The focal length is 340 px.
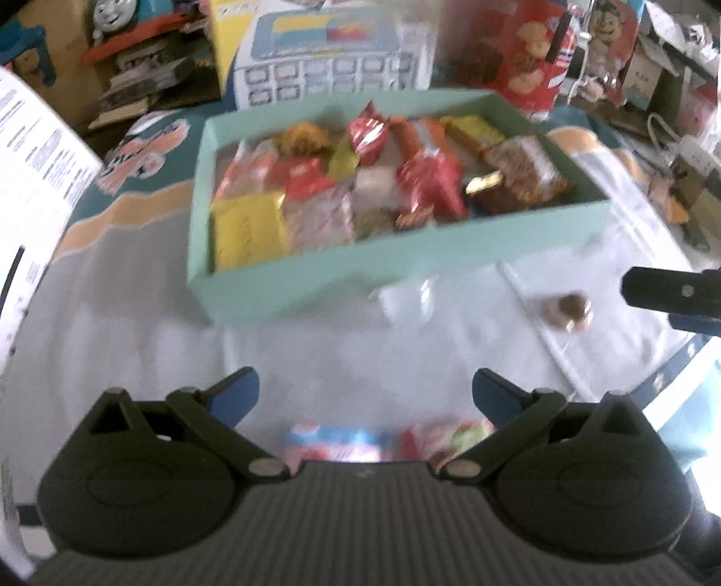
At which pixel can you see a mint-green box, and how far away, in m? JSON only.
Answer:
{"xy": [406, 266], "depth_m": 0.242}

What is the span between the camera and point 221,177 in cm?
32.6

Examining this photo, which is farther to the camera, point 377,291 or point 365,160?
point 365,160

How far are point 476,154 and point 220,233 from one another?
0.303 metres

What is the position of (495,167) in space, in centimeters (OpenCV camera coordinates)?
(14.3, -13.1, 32.7)

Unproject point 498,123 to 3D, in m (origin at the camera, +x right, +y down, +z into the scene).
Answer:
(0.186, -0.227, 0.396)

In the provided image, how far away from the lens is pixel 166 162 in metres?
0.362

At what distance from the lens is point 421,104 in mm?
382

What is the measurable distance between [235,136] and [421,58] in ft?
0.956

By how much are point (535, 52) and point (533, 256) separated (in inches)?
14.64

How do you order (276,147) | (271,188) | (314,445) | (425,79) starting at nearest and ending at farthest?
(314,445), (271,188), (276,147), (425,79)

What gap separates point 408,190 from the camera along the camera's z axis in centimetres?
28.7

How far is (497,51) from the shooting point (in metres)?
0.412

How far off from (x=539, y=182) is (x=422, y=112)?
7.30 inches

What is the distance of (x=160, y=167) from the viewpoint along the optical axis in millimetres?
356

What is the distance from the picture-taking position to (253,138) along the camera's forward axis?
1.166 feet

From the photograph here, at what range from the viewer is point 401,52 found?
39.1 cm

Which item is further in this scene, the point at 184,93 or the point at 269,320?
the point at 184,93
